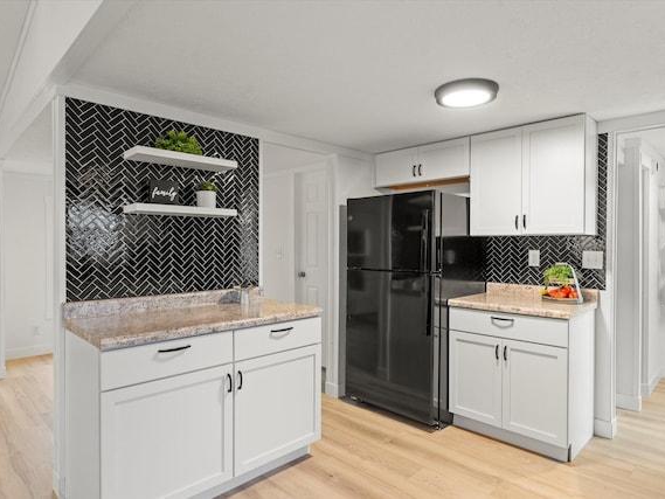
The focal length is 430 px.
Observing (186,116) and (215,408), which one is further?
(186,116)

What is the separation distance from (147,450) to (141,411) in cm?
18

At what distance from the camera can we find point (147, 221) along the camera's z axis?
2611 millimetres

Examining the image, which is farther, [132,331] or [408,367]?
[408,367]

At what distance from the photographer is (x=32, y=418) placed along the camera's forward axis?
328 centimetres

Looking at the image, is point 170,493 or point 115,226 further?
point 115,226

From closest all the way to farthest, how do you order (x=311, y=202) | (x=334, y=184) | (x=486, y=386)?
(x=486, y=386), (x=334, y=184), (x=311, y=202)

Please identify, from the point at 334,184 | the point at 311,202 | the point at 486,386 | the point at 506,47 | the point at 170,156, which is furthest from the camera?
the point at 311,202

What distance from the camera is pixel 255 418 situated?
2.32 meters

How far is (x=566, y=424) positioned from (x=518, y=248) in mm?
1394

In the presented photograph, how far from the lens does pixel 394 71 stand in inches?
84.9

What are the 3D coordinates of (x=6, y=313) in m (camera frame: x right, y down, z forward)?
(-3.72, 0.73, 4.91)

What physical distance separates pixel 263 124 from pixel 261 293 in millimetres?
1217

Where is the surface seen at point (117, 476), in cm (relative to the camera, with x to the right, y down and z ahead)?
(-91, 96, 183)

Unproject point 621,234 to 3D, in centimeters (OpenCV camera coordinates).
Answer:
(227, -12, 337)

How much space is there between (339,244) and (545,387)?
1.93 meters

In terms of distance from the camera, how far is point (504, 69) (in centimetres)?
213

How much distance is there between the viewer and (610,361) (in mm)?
2972

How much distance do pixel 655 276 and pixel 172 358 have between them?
161 inches

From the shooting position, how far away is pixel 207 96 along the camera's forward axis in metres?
2.51

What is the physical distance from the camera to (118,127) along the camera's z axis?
97.7 inches

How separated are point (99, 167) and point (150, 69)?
2.14 feet

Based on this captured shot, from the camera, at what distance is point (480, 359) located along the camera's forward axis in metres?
2.96
